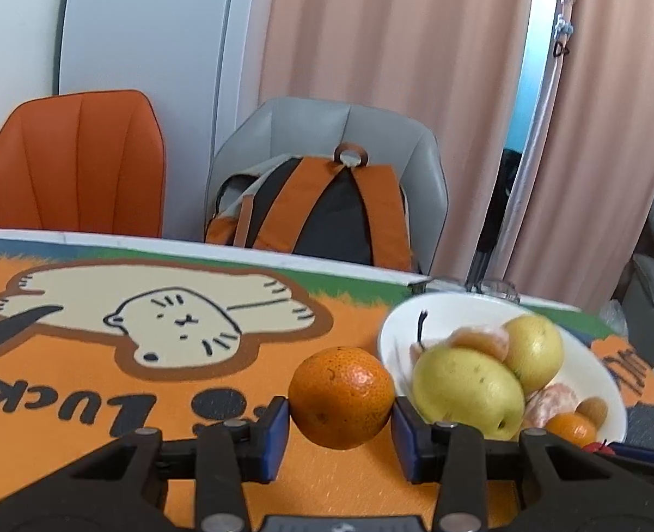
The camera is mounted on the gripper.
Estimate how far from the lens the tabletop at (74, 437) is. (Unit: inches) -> I'd estimate 7.9 in.
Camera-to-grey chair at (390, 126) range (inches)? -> Roughly 31.3 in.
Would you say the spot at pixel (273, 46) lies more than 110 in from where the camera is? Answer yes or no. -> no
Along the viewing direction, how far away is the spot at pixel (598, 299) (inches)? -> The spot at pixel (598, 299) sits about 67.8 in away.
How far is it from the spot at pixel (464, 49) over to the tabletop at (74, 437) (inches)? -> Looks like 60.2 in.
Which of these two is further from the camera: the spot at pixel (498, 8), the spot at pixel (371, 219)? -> My answer is the spot at pixel (498, 8).
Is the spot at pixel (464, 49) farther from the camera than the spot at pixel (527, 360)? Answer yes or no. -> yes
